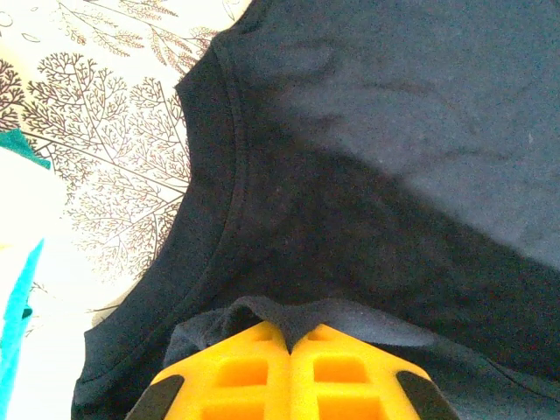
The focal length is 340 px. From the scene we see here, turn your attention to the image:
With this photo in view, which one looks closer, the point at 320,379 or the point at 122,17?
the point at 320,379

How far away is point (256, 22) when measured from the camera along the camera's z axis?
17.1 cm

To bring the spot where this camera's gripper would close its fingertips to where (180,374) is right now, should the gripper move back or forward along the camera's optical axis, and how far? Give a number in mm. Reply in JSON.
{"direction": "back", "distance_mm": 29}

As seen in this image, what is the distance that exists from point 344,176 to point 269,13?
3.71 inches

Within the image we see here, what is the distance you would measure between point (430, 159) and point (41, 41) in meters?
0.212

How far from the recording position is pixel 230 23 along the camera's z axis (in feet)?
0.549

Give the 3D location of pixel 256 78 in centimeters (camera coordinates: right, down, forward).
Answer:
(-1.3, -6.8, 17.5)

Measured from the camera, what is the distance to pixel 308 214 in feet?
0.638

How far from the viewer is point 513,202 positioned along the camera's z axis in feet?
0.779

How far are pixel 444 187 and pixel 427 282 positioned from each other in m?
0.063

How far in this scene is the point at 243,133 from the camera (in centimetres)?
17.7

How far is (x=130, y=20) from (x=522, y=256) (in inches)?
11.35

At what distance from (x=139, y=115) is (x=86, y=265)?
7.7 cm

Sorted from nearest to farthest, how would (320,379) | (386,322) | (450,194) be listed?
(320,379), (386,322), (450,194)

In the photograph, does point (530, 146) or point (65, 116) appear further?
point (530, 146)

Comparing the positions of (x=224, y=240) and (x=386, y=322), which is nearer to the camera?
(x=386, y=322)

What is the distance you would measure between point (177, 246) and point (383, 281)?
0.128 metres

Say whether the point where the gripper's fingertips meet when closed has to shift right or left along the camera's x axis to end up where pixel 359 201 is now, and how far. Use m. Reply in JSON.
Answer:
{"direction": "right", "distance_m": 0.044}

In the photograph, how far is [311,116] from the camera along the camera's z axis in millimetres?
187

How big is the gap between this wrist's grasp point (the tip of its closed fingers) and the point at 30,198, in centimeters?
9.7

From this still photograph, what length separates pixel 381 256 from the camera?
213 mm

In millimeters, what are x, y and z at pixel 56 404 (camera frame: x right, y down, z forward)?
(-113, 96, 168)

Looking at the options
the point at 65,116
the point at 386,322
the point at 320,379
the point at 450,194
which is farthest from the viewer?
the point at 450,194

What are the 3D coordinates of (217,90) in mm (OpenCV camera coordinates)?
(-33, -60, 170)

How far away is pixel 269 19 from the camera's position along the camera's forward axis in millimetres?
173

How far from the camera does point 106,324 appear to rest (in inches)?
6.64

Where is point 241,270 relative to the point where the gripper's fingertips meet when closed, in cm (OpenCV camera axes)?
(-2.4, -0.1, 9.4)
